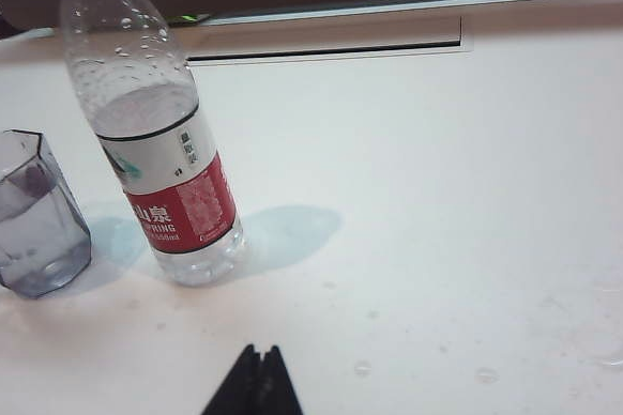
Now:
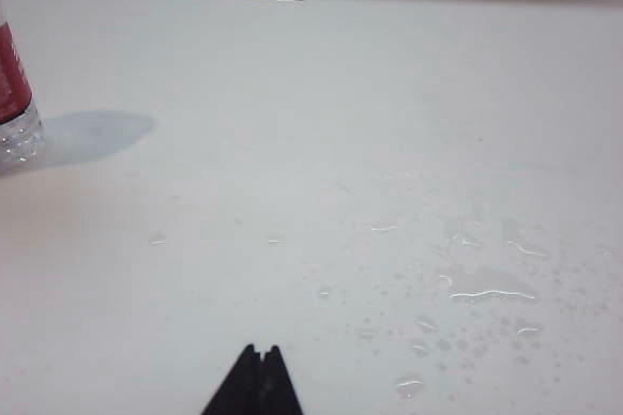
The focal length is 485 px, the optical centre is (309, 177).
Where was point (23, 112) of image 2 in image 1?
[231, 228]
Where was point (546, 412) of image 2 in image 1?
out of view
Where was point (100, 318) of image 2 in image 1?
out of view
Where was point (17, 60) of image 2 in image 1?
[225, 181]
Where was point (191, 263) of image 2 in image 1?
[403, 402]
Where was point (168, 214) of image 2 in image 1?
[371, 335]
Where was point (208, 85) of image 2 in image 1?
[386, 168]
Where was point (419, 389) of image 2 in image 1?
out of view
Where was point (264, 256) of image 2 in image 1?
[482, 398]
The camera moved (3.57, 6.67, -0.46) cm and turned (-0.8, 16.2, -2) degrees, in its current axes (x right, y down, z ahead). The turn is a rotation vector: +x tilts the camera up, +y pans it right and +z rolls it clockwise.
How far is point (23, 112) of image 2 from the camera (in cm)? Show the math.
Match in image 1: (231, 228)
Lens distortion: small
Without the rotation = (231, 228) rotated by (0.8, -16.2, 2) degrees = (78, 220)
Disparity in y = 220 - 112 = 108 px
Pixels from centre = 220 - 177 = 43 px
Depth = (focal length × move down - pixels from centre × move ahead) / disparity = (485 × 6.67 - 43 × (-0.46)) / 108 = (3234.95 - (-19.78)) / 108 = 3254.73 / 108 = 30.1 cm
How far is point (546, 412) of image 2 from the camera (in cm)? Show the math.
Match in image 1: out of view, so can't triangulate
Depth by eye ≈ 20.8 cm
